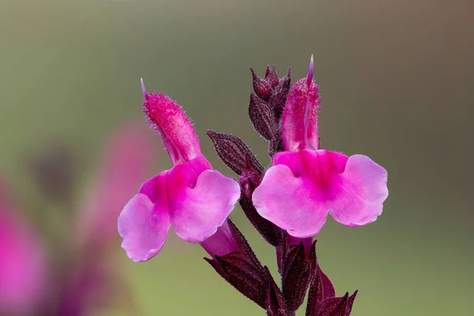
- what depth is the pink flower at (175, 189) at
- 13.0 centimeters
